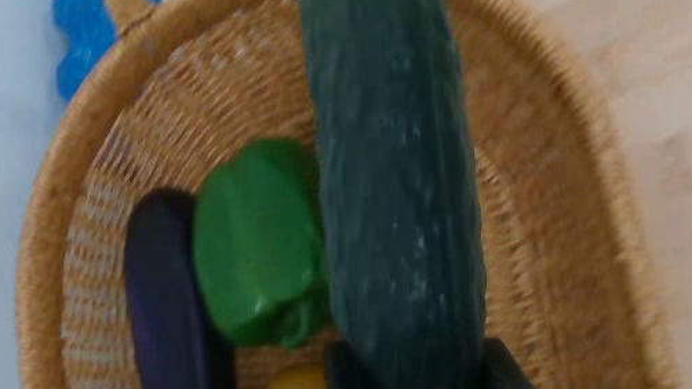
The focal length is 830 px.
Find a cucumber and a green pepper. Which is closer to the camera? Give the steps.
Cucumber: pixel (394, 148), depth ≈ 17.0 cm
Green pepper: pixel (259, 255), depth ≈ 32.5 cm
Depths: 17.0 < 32.5
Closer: cucumber
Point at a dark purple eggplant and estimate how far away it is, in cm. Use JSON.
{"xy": [184, 356], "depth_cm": 35.6}
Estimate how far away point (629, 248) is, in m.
0.26
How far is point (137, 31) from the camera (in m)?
0.35
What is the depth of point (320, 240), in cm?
31.8
